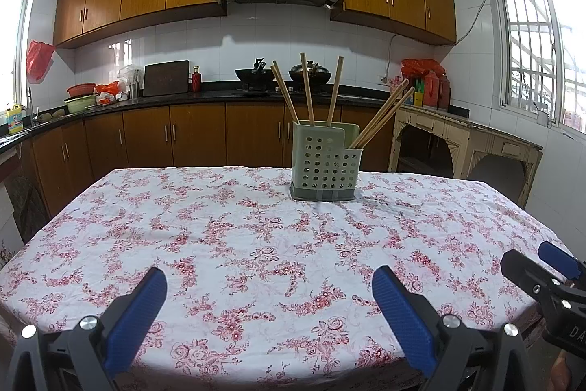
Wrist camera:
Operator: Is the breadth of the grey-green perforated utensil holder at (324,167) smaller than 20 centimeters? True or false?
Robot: True
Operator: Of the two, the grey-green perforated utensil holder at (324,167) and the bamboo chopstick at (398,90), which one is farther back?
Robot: The grey-green perforated utensil holder
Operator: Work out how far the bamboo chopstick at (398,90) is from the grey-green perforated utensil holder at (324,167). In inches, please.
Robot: 7.7 inches
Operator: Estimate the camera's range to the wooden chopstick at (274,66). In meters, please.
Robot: 0.428 meters
